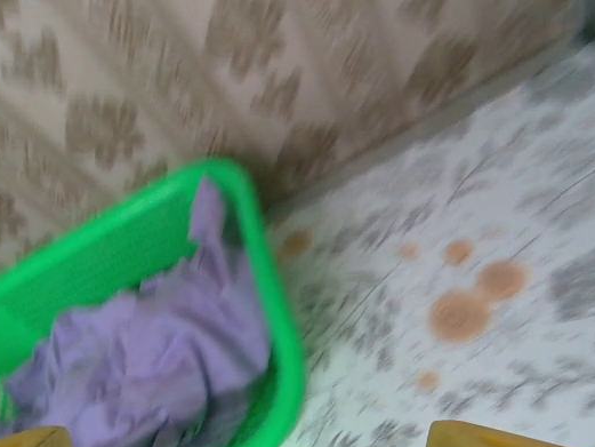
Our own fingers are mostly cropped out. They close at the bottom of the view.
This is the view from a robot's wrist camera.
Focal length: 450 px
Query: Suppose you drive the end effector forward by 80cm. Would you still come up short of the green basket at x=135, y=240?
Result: No.
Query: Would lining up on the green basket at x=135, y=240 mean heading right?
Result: No.
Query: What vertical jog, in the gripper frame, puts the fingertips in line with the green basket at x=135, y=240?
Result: 8.2cm down.
